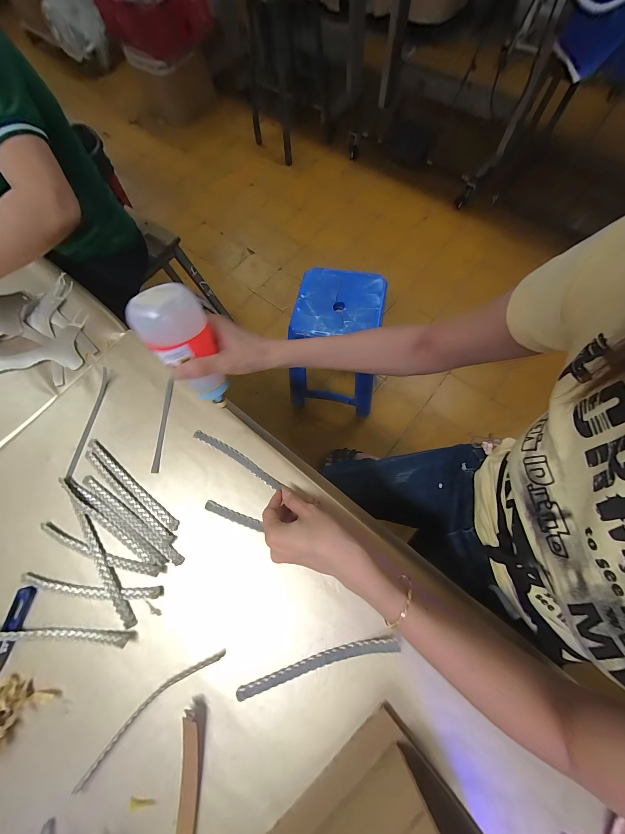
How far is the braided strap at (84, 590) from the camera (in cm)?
36.1
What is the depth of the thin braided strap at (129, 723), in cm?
31.7
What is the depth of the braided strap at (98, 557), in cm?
37.5
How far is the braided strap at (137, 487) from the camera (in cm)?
40.6
